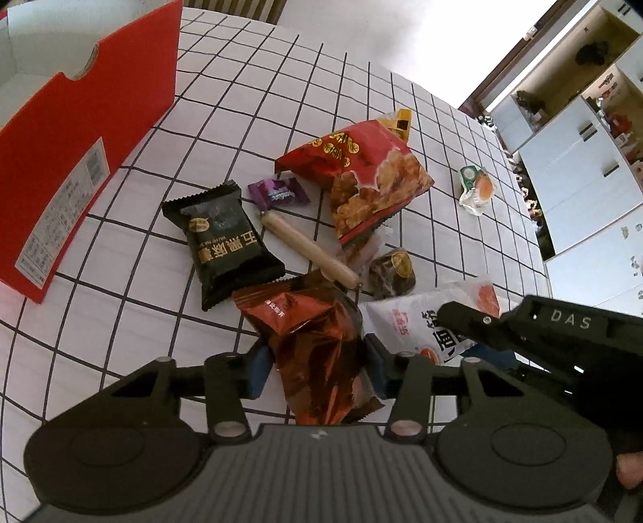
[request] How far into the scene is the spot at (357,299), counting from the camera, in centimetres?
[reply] 20.8
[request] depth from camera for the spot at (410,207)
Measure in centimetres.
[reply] 26.7
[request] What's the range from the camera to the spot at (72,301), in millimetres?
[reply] 138
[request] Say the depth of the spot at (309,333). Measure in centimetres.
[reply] 12.5
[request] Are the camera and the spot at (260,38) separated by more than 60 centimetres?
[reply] no
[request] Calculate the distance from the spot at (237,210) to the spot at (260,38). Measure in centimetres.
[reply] 29.6
